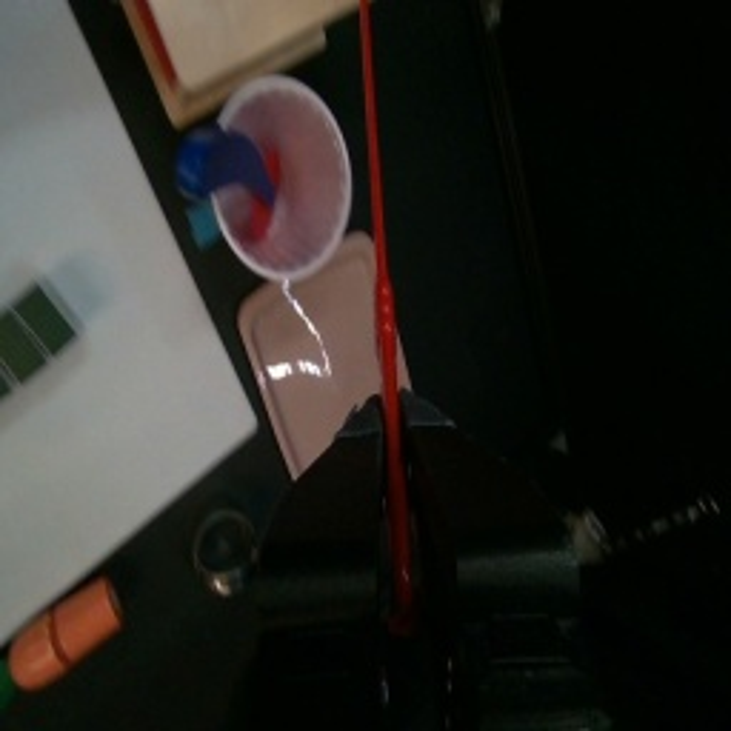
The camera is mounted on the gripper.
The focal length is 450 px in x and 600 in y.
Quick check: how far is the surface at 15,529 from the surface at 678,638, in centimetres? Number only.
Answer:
67.4
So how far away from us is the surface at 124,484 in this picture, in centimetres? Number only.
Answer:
39.1
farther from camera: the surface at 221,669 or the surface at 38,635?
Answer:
surface at 221,669
